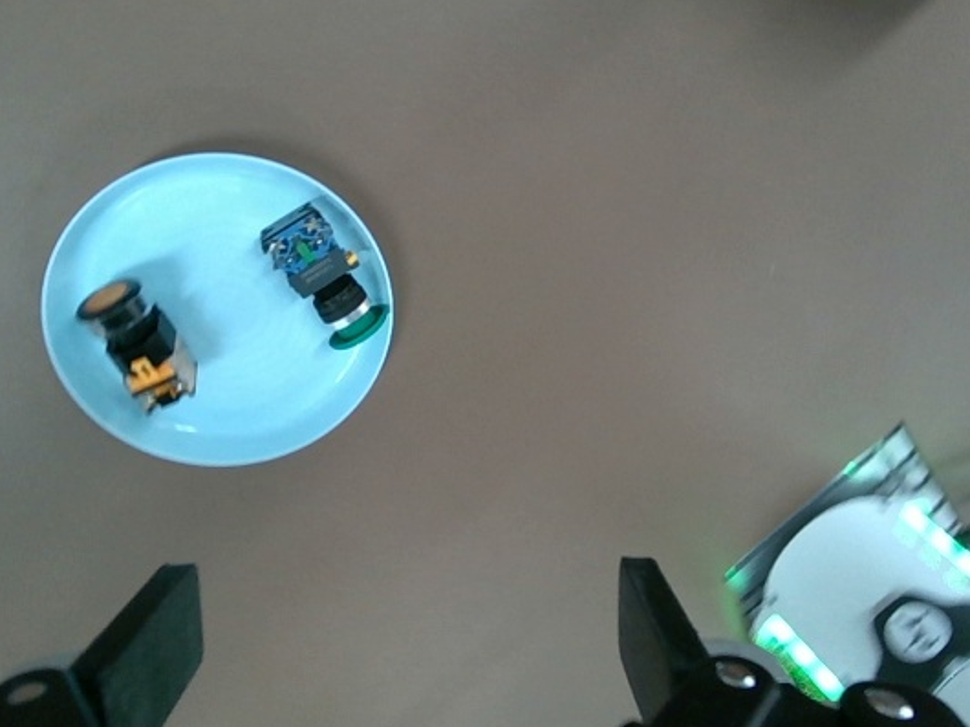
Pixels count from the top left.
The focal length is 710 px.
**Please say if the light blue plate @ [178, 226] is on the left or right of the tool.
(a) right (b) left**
(b)

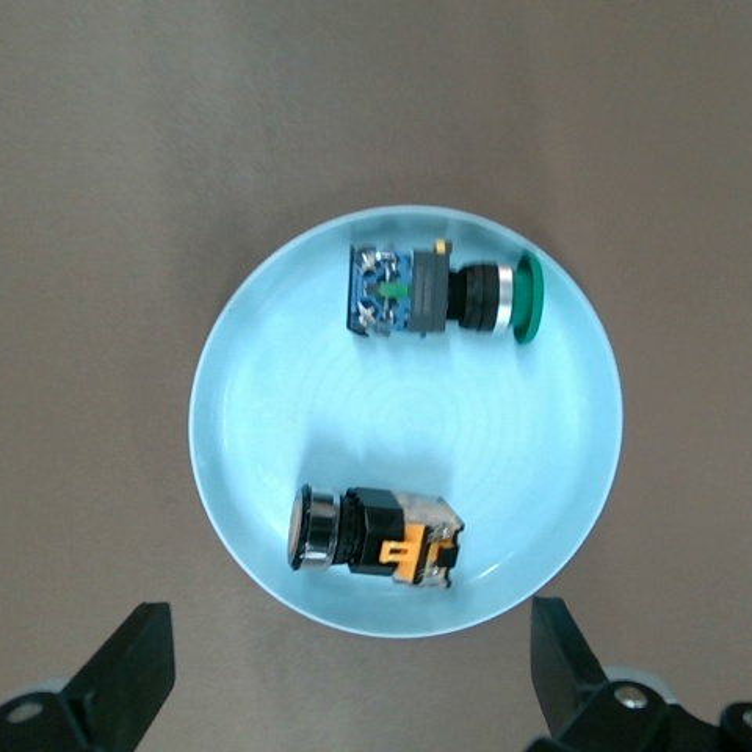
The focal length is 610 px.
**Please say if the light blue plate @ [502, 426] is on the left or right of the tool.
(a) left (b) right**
(b)

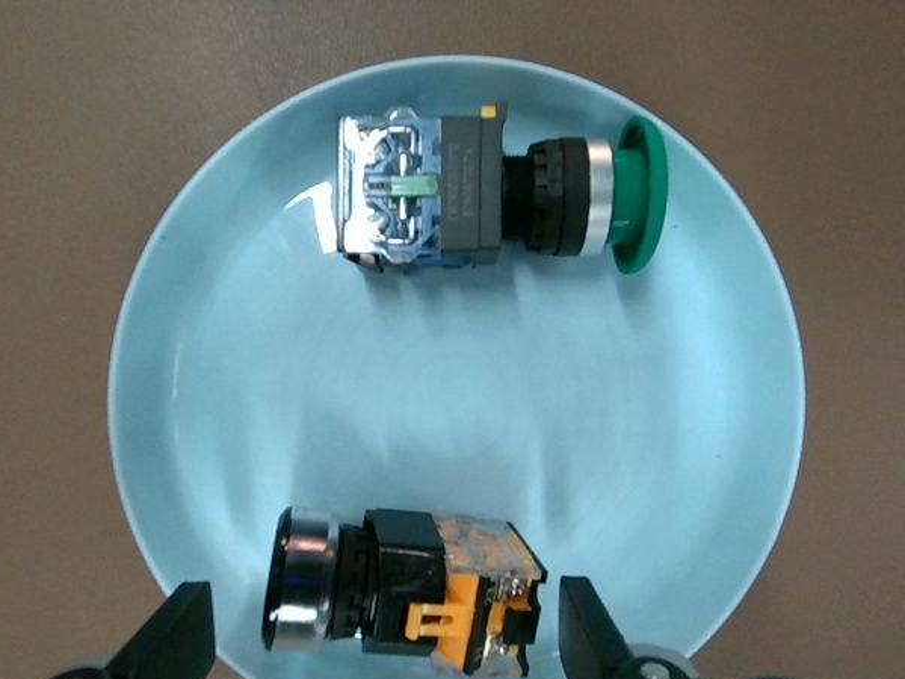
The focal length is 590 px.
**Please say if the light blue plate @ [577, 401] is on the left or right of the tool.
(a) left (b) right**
(b)

